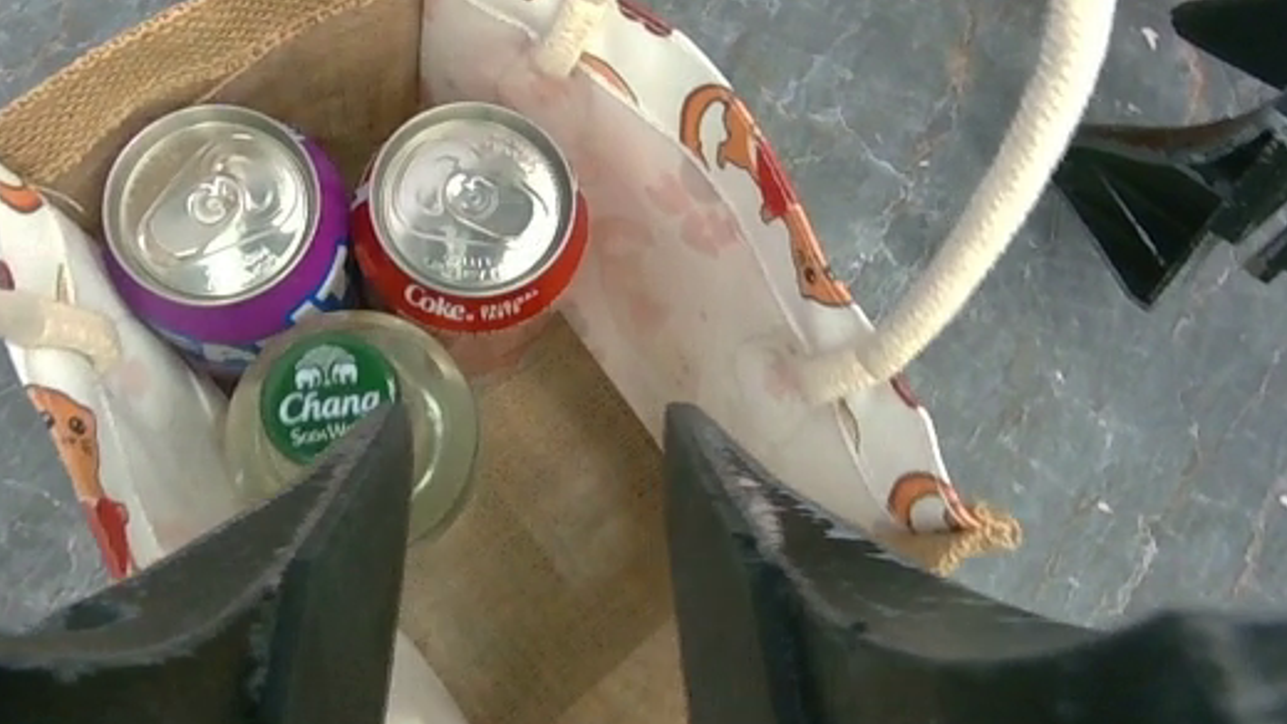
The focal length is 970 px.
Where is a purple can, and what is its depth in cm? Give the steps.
Pixel: (226, 214)
Endpoints: (119, 293), (334, 165)
Apparent size = √((334 - 119)² + (293 - 165)²) = 250 px
Real size ≈ 6.3 cm
Distance from the camera = focal length × real size / apparent size = 970 × 6.3 / 250 = 24.4 cm
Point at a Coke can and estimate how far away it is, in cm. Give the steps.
Pixel: (469, 214)
Endpoints: (375, 156), (562, 291)
Apparent size = √((562 - 375)² + (291 - 156)²) = 231 px
Real size ≈ 6.0 cm
Distance from the camera = focal length × real size / apparent size = 970 × 6.0 / 231 = 25.2 cm
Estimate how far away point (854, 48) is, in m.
0.409
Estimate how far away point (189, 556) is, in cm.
9.0
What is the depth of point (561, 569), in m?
0.339
